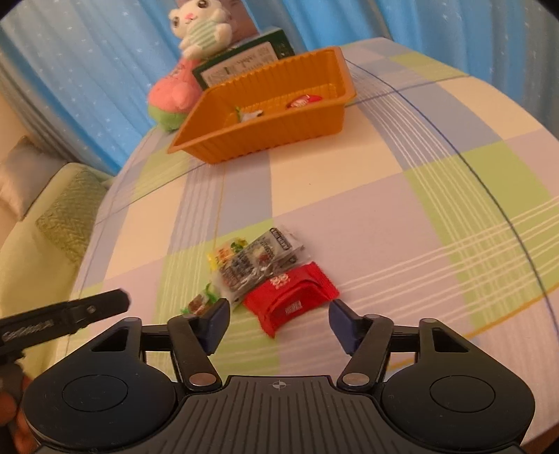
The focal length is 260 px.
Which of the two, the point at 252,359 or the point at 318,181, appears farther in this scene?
the point at 318,181

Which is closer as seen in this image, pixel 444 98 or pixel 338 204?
pixel 338 204

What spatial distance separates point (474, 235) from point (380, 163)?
0.129m

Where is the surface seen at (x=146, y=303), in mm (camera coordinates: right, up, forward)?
(-159, -74, 277)

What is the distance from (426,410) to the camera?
4.2 cm

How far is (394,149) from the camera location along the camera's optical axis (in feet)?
0.865

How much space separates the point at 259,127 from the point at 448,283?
27.3 centimetres

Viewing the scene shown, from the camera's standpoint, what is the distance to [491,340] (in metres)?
0.127

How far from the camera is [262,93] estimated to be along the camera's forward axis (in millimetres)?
435

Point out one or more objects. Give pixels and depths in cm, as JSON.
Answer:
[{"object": "orange tray", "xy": [266, 134], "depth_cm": 32.3}]

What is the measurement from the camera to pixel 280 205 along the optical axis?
282mm

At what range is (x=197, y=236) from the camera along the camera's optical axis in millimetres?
308

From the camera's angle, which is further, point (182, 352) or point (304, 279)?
point (304, 279)

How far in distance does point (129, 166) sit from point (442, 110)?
0.696 metres

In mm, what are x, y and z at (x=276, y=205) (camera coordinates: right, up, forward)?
(-3, 40, 284)

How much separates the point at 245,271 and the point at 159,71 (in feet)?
3.053

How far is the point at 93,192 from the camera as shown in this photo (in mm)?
1047

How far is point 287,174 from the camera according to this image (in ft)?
1.015
